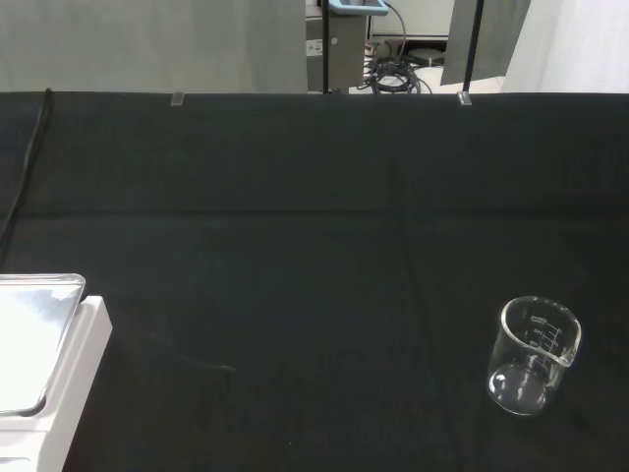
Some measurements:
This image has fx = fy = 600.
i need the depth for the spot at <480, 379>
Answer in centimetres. ~61.6 centimeters.
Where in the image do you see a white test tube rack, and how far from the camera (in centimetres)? I can't spot any white test tube rack.
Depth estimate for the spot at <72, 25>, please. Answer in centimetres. ~185.1 centimeters.
